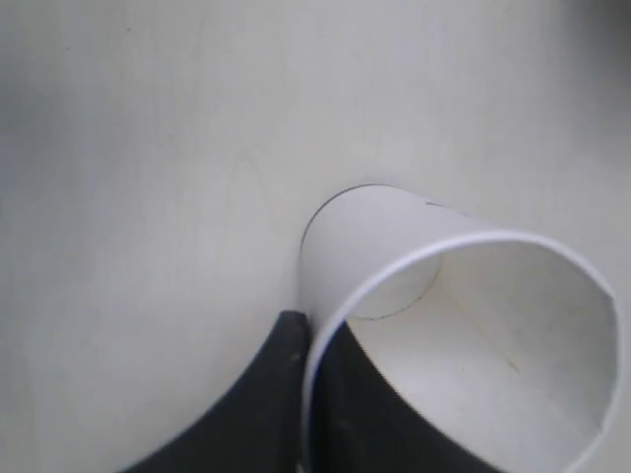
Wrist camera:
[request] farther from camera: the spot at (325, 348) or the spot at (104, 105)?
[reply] spot at (104, 105)
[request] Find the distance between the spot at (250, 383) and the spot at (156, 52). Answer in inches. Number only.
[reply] 5
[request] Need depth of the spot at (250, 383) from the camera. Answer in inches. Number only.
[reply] 3
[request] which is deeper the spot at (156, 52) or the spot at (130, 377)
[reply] spot at (130, 377)
